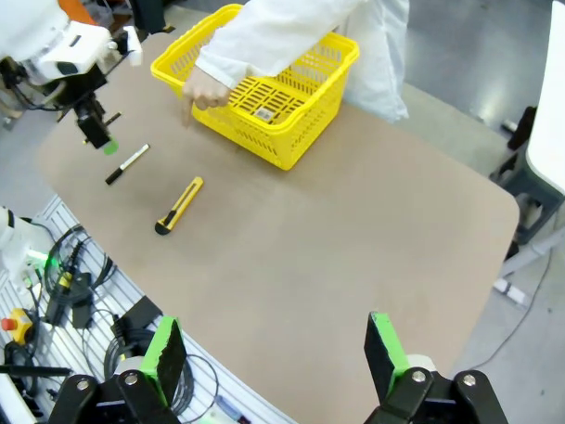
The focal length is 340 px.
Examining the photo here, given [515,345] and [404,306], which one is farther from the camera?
[515,345]

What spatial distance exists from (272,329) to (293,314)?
1.91 inches

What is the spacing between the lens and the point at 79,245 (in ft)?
2.413

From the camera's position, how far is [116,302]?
68.3 centimetres

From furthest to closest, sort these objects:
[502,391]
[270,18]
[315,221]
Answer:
[502,391], [315,221], [270,18]

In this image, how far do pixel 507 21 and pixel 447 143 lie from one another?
136.2 cm

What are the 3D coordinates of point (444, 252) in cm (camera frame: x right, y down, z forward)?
(28.5, 7.0, 54.6)

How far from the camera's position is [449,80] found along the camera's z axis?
1776 millimetres

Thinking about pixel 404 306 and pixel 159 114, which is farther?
pixel 159 114

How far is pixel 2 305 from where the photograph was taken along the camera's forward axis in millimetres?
745

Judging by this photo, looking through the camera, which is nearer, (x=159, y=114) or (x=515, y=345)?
(x=159, y=114)

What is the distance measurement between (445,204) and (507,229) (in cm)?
13.0

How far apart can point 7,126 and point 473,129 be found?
3532 mm

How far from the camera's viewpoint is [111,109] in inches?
34.05

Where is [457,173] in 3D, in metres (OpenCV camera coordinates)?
(0.337, -0.074, 0.591)

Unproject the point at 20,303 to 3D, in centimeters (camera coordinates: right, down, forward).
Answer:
(-73.0, 25.3, 71.9)

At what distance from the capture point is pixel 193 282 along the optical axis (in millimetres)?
653

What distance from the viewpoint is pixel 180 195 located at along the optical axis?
27.76 inches

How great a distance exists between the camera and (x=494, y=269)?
0.507m

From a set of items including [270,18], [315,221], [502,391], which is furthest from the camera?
[502,391]

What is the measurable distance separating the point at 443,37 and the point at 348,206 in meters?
2.005

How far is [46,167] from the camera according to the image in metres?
0.784

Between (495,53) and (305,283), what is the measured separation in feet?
7.118
